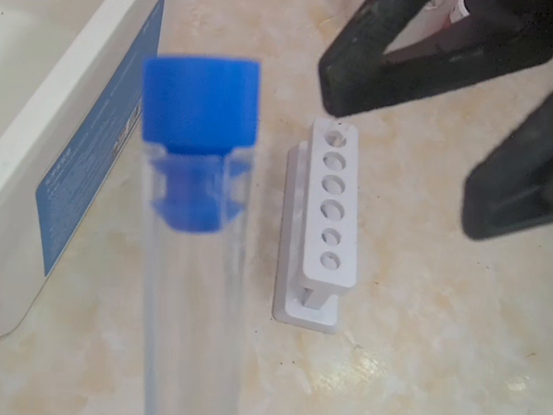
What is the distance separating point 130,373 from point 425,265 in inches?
9.82

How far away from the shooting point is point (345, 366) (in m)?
0.372

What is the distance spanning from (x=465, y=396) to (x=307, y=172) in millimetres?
186

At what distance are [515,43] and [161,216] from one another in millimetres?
120

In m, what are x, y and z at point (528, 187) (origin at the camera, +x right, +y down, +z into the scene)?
(0.041, -0.003, 0.096)

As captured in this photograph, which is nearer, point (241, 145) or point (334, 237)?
point (241, 145)

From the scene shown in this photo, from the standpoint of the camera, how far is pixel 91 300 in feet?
1.123

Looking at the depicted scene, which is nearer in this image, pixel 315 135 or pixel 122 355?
pixel 122 355

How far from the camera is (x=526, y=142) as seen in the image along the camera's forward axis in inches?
3.59

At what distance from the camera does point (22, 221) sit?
24.2cm

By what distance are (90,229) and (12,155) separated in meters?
0.191

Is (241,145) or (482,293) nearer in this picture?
(241,145)

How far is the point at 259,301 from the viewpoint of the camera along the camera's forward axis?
0.381 m

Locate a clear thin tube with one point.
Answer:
(189, 340)

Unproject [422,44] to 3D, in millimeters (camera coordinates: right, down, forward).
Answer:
(34, -37, 137)

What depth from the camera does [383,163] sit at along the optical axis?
49.1 cm

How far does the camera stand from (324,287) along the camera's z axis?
349 millimetres

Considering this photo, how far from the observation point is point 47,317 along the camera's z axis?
327 millimetres
